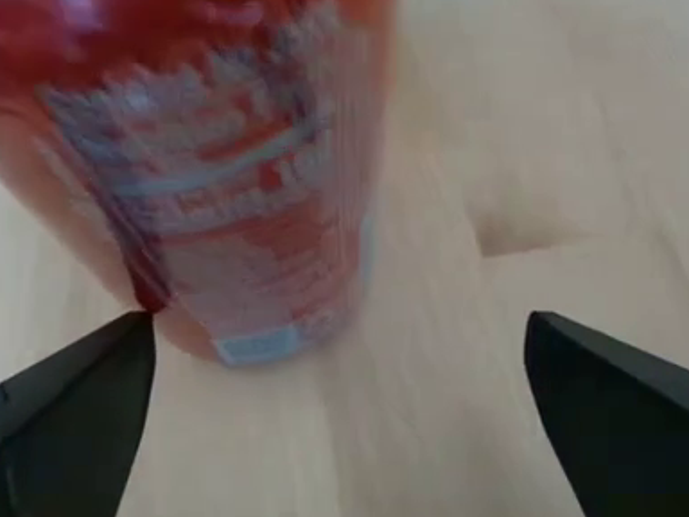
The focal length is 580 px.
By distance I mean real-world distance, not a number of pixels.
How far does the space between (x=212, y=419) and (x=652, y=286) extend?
0.117 m

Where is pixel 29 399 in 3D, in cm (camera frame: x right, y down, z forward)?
(-3.8, 1.7, 6.8)

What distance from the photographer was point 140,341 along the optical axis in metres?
0.091

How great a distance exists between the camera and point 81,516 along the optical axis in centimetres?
7.3

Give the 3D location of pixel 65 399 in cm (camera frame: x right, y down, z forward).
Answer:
(-3.4, 1.7, 6.9)

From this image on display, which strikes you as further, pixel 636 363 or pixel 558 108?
pixel 558 108

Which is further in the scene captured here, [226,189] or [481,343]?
[481,343]

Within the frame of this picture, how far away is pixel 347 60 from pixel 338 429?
3.97 inches

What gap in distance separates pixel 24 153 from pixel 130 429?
0.152ft

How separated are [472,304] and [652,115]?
0.082 m

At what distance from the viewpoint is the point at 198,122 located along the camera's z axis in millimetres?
60

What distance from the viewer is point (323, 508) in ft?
0.448

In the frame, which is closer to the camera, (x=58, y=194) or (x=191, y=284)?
(x=58, y=194)

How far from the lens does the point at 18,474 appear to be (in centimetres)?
5.9

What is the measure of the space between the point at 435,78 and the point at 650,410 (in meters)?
0.134

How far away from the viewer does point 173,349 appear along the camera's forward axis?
155mm

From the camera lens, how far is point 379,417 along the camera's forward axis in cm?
14.5

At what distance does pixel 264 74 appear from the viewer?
5.8 centimetres

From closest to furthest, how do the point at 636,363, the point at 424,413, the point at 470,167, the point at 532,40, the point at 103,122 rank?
the point at 103,122
the point at 636,363
the point at 424,413
the point at 470,167
the point at 532,40

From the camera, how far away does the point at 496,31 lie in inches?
7.76

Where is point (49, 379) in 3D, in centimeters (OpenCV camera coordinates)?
(-3.9, 1.6, 7.4)

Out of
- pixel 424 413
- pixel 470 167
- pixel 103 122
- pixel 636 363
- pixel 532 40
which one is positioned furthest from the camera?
pixel 532 40

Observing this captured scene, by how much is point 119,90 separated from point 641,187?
0.155 meters
